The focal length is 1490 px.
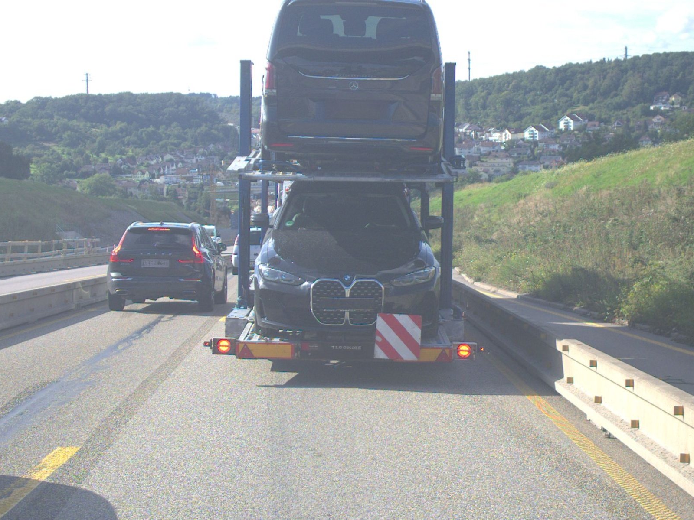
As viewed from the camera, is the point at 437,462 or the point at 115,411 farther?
the point at 115,411

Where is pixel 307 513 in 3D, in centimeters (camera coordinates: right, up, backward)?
(-21, -135, -798)

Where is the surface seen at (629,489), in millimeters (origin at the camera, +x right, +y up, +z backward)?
(1654, -1336, -8740)

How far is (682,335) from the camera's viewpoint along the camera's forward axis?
20868 mm

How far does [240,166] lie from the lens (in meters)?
14.8

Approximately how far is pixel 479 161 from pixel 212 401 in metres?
4.02

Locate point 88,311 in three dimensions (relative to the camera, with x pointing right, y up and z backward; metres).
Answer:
(-4.59, -0.91, -26.37)

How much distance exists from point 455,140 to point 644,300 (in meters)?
7.03

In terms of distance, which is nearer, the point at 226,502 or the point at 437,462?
the point at 226,502

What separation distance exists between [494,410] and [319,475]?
3792 mm

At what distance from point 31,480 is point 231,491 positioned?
4.05 feet

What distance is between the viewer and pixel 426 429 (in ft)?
36.7

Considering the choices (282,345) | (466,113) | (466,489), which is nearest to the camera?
(466,489)

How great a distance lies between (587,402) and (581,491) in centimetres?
358

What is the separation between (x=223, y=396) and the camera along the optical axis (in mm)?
13404

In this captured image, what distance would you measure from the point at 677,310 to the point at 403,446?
12.3 meters

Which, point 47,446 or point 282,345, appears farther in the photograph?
point 282,345

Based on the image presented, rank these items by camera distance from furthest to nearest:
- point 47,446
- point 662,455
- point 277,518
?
point 47,446
point 662,455
point 277,518

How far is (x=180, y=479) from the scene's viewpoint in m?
8.88

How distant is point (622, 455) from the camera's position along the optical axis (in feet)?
32.7

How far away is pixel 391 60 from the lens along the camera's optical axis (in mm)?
14330

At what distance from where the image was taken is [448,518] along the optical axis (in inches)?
309

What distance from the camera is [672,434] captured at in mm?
9414
